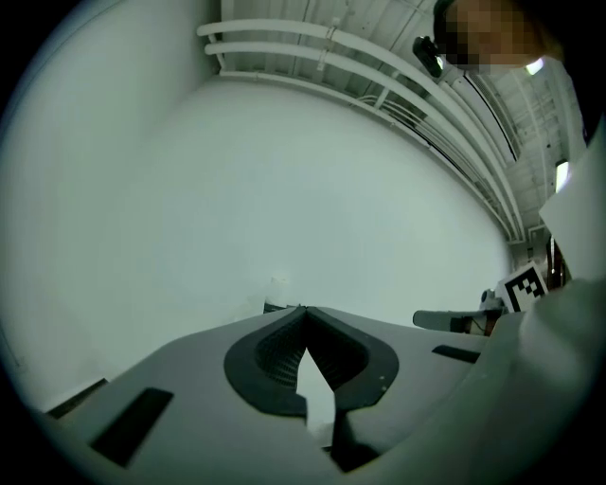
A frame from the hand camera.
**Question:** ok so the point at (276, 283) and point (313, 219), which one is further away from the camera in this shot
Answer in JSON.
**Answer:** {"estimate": "point (313, 219)"}

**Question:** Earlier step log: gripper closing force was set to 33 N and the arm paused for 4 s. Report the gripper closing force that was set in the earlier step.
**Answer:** 33 N

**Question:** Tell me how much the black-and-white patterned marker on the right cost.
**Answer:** The photo can't show what the marker cost, so I can't tell.

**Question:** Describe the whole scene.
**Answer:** A wide fisheye view shows a gripper with dark, ridged fingers in front of a large, plain pale wall. Pipes and lights run along the ceiling above, and a person with a blurred face is partly visible at the top right. A black-and-white square marker stands near the right edge.

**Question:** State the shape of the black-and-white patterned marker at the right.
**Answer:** It is square.

